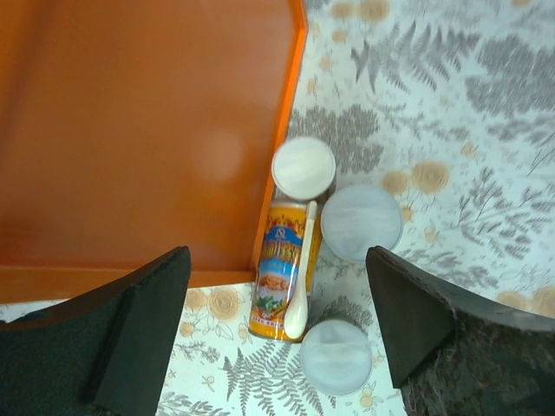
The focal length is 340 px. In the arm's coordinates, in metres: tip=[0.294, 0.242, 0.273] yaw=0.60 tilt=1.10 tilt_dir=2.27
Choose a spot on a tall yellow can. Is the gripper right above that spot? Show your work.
Tall yellow can: pixel (284, 233)
Going straight down, the gripper lands at: (325, 275)
Gap right in the image ≈ -0.036 m
Gap up in the image ≈ 0.040 m
Image right, in the arm's axes = (cos(yaw), sin(yaw)) = (cos(0.60), sin(0.60)) = (0.825, 0.565)
Image up, in the arm's axes = (-sin(yaw), cos(yaw)) = (-0.565, 0.825)
Move = gap right × image right + gap up × image up = -0.036 × (0.825, 0.565) + 0.040 × (-0.565, 0.825) = (-0.052, 0.013) m
Goal = tip + move = (0.294, 0.242) + (-0.052, 0.013) = (0.242, 0.255) m
Distance to move = √((-0.052)² + 0.013²) = 0.054 m
Lined up (within 0.02 m)? 0.054 ≥ 0.02, so no
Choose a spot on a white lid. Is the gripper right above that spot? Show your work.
White lid: pixel (303, 162)
Going straight down, the gripper lands at: (325, 275)
Gap right in the image ≈ -0.012 m
Gap up in the image ≈ 0.111 m
Image right, in the arm's axes = (cos(yaw), sin(yaw)) = (cos(0.60), sin(0.60)) = (0.825, 0.565)
Image up, in the arm's axes = (-sin(yaw), cos(yaw)) = (-0.565, 0.825)
Move = gap right × image right + gap up × image up = -0.012 × (0.825, 0.565) + 0.111 × (-0.565, 0.825) = (-0.073, 0.085) m
Goal = tip + move = (0.294, 0.242) + (-0.073, 0.085) = (0.221, 0.327) m
Distance to move = √((-0.073)² + 0.085²) = 0.112 m
Lined up (within 0.02 m)? 0.112 ≥ 0.02, so no
